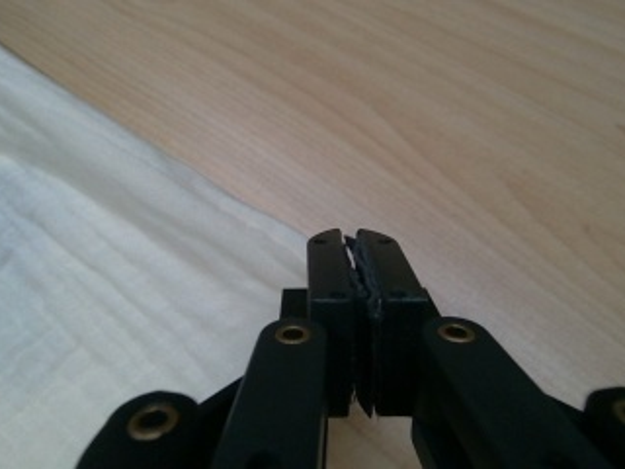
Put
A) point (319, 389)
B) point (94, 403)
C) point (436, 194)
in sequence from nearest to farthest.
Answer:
1. point (319, 389)
2. point (94, 403)
3. point (436, 194)

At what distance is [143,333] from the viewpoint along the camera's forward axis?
13.5cm

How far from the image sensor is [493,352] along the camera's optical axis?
0.067m

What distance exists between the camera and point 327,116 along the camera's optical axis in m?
0.182

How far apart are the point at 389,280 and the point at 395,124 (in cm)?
11.3

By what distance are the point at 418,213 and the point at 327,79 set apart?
8.0 cm

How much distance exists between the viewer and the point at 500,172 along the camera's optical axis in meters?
0.167

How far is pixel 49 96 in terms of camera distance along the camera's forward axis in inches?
7.43

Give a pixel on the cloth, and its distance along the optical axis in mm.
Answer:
[47, 243], 151 mm

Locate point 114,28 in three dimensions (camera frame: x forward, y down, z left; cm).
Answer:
(21.3, -10.4, 10.0)

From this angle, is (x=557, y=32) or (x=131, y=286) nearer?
(x=131, y=286)

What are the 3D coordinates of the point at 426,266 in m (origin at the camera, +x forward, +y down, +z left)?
(0.147, 0.011, -0.040)

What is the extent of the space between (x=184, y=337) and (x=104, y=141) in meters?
0.094

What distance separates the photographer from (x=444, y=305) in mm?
140

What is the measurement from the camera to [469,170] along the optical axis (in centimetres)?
16.7

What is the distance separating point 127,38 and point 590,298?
0.230 metres

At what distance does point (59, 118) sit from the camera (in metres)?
0.182

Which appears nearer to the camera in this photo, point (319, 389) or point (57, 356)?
point (319, 389)
